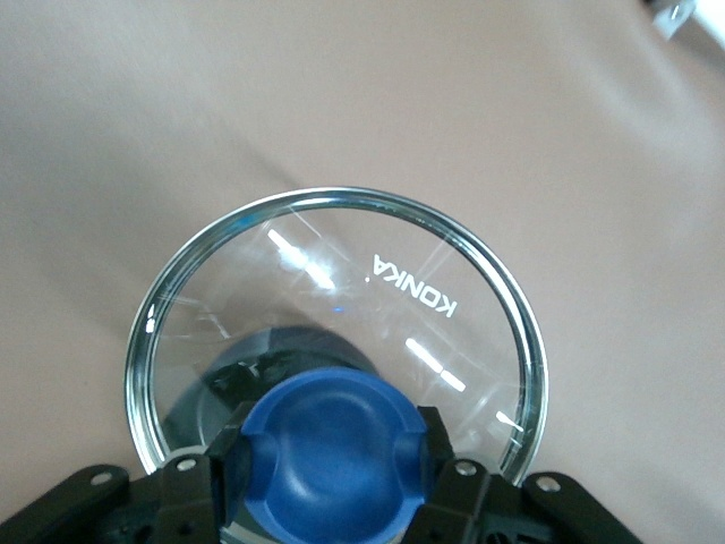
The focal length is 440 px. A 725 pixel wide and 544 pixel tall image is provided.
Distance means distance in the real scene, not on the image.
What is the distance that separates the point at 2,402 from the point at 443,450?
1.169 feet

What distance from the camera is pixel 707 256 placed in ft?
1.312

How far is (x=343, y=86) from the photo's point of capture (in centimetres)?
33.6

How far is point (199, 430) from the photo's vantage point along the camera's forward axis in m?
0.212

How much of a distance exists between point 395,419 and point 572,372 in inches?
12.36

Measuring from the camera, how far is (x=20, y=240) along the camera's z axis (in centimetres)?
31.4

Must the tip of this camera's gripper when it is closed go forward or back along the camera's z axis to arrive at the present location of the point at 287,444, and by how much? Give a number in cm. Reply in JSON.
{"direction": "back", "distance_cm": 3.0}

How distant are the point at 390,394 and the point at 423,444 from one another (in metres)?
0.018

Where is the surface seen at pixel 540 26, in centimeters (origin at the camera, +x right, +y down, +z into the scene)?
(14.2, -20.3, 35.3)

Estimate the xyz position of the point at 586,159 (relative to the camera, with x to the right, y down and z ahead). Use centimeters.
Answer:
(18.8, -10.0, 37.2)

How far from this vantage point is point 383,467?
13.3 cm

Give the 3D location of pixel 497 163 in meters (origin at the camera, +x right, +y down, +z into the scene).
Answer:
(0.108, -0.093, 0.361)

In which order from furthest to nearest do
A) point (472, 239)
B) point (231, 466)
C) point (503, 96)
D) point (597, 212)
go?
point (597, 212)
point (503, 96)
point (472, 239)
point (231, 466)

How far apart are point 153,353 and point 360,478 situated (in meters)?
0.099

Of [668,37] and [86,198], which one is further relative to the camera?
[668,37]

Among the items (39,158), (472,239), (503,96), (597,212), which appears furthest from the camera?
(597,212)

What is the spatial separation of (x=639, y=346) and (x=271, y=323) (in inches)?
13.11

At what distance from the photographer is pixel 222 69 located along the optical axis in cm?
32.2

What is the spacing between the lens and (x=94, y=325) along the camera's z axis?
1.076 ft

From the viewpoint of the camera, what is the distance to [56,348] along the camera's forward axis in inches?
12.82

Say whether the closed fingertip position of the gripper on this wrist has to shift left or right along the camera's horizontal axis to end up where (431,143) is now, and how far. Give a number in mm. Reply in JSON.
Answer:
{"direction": "right", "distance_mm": 62}

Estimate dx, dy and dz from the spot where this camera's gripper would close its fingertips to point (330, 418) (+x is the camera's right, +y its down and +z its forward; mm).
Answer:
(-1, -18, -29)

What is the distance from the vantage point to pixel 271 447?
0.433ft

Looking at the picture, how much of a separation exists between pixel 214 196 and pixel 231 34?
119 millimetres

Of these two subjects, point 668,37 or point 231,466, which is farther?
point 668,37

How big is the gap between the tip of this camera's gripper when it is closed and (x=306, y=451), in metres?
0.032

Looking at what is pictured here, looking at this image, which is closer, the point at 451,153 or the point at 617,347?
the point at 451,153
